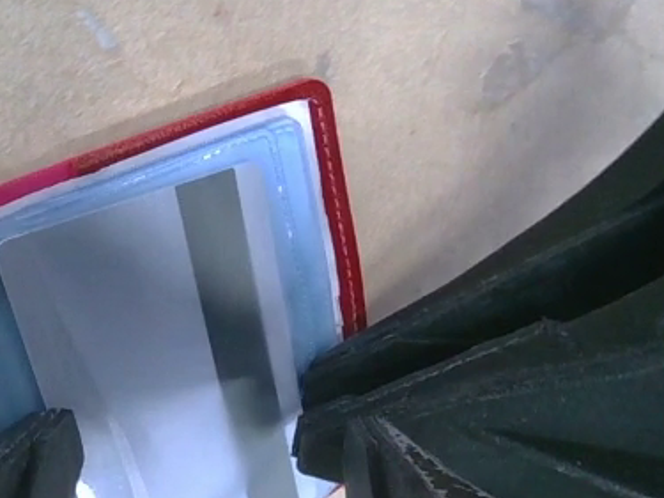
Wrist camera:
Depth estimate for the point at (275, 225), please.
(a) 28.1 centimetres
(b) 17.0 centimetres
(b) 17.0 centimetres
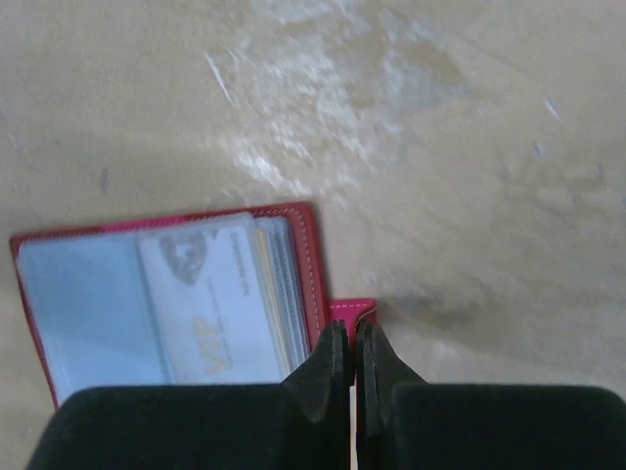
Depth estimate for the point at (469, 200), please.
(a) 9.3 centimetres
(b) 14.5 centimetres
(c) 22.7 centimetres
(b) 14.5 centimetres
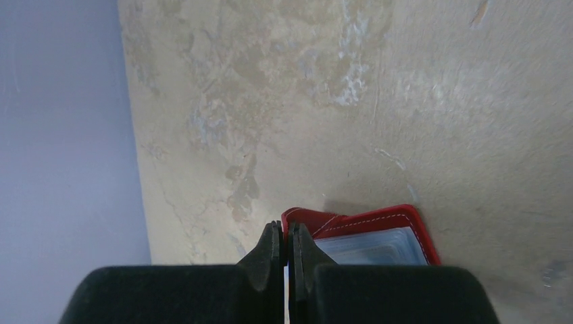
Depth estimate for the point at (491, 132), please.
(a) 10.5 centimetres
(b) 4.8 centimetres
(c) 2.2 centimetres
(a) 10.5 centimetres
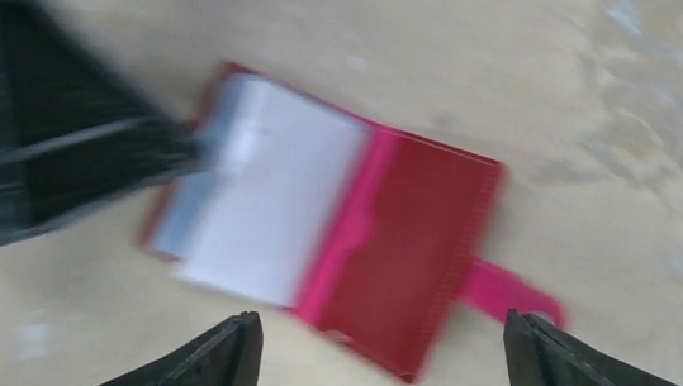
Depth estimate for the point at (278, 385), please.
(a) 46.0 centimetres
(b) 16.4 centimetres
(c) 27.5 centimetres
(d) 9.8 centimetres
(c) 27.5 centimetres
